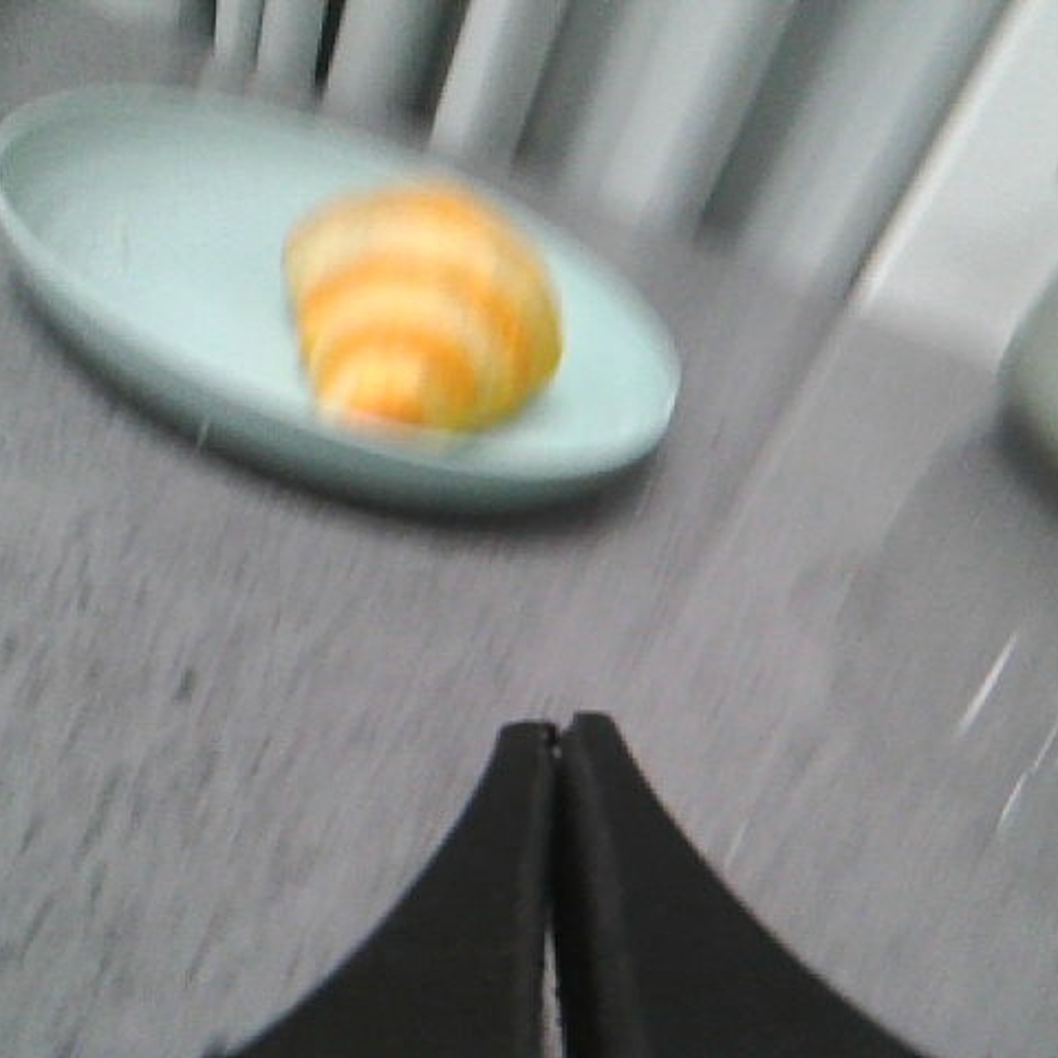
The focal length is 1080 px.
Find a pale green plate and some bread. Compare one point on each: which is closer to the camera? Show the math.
Pale green plate: pixel (148, 203), depth: about 34.8 cm
Bread: pixel (422, 296), depth: about 28.6 cm
Compare the depths: 28.6 < 34.8
Closer to the camera: bread
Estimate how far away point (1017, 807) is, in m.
0.276
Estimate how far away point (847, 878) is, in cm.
22.9
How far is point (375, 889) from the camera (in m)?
0.181
